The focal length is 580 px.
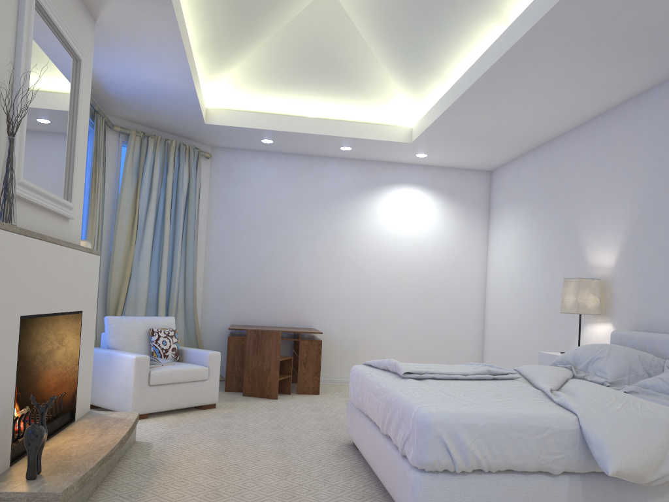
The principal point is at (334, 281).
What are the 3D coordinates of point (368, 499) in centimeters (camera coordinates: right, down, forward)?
(16, 101, 268)

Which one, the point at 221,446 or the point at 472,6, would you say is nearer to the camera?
the point at 221,446

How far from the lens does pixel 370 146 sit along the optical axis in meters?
5.90

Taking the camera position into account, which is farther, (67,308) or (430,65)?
(430,65)

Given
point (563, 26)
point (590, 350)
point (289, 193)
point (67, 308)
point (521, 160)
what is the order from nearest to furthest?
point (67, 308)
point (563, 26)
point (590, 350)
point (521, 160)
point (289, 193)

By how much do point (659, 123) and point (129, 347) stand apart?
4.12 m

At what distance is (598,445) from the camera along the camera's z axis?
2.17 meters

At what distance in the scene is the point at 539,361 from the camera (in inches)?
177

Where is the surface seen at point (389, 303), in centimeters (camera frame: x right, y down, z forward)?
(61, 24, 647)

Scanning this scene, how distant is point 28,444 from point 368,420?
5.39ft

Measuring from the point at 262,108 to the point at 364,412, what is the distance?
138 inches

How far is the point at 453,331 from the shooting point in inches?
259

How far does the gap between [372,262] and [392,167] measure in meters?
1.10

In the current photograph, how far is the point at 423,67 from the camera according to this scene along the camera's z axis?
15.8ft

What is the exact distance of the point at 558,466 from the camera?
225 cm

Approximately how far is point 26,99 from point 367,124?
12.0ft

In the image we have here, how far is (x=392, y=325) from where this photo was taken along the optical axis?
647cm

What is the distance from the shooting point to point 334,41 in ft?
16.4

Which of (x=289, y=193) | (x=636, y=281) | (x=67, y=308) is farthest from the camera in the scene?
(x=289, y=193)

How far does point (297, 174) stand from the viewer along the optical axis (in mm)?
6366

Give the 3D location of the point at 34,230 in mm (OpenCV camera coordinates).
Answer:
(-1404, -242, 2705)

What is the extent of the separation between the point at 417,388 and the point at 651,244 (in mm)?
2247

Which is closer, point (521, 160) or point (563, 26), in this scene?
point (563, 26)
